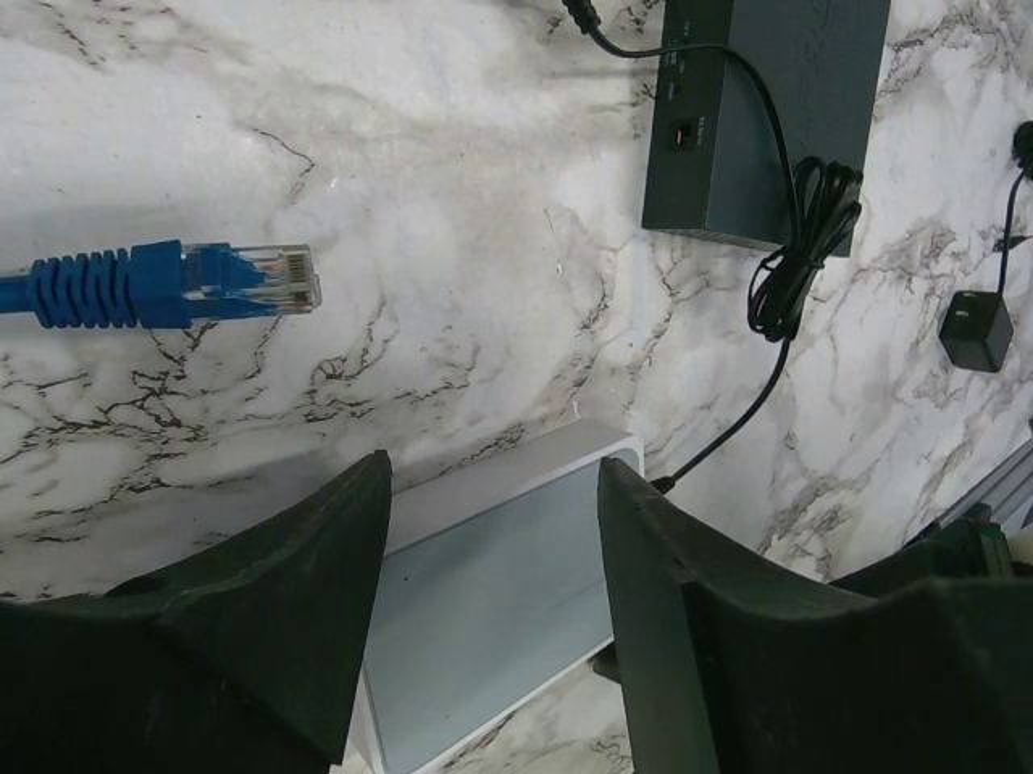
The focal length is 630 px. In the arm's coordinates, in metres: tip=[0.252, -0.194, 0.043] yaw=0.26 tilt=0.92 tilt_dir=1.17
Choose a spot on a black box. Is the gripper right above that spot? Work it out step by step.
Black box: pixel (977, 331)
Where the gripper would land: (423, 445)
Offset right in the picture ~ 0.378 m
Offset up in the picture ~ 0.010 m
Picture right, in the arm's axes = (cos(yaw), sin(yaw)) = (cos(0.26), sin(0.26)) = (0.966, 0.257)
Picture up, in the arm's axes = (-sin(yaw), cos(yaw)) = (-0.257, 0.966)
Move = offset right * picture right + offset up * picture up = 0.378 * (0.966, 0.257) + 0.010 * (-0.257, 0.966) = (0.363, 0.107) m
Target = tip + move = (0.252, -0.194) + (0.363, 0.107) = (0.615, -0.087) m
Length of the move = sqrt(0.363**2 + 0.107**2) = 0.378 m
Lined up (within 0.02 m)? 0.378 >= 0.02, so no
